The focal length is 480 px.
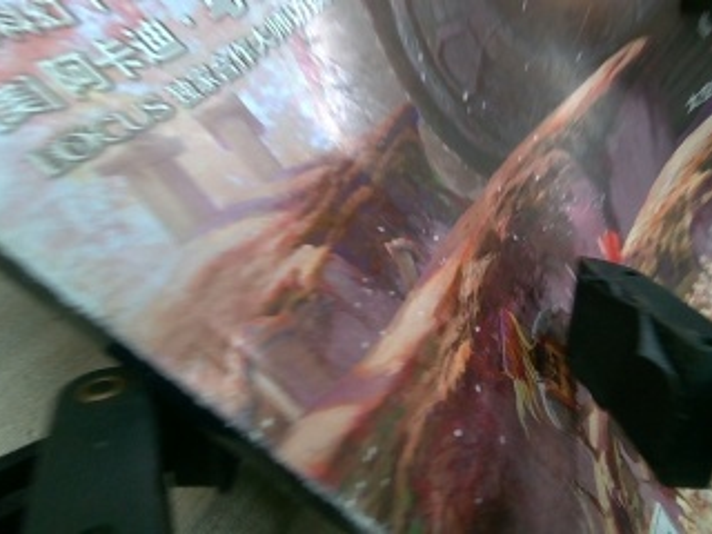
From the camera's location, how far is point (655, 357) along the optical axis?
69 mm

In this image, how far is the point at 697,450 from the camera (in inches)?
2.54

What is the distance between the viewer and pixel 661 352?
0.227 feet

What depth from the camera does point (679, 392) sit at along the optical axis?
0.064 metres

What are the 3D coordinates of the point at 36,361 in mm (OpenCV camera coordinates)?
(-61, 18, 96)

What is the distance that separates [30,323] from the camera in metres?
0.099

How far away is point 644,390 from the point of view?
2.80 inches

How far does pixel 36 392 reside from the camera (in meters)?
0.094

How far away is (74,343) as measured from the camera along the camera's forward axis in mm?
100

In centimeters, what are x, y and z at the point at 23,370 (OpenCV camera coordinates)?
(-6.3, 2.0, 9.5)

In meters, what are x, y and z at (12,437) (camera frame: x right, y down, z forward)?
(-0.061, 0.030, 0.089)

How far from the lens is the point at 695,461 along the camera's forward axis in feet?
0.214
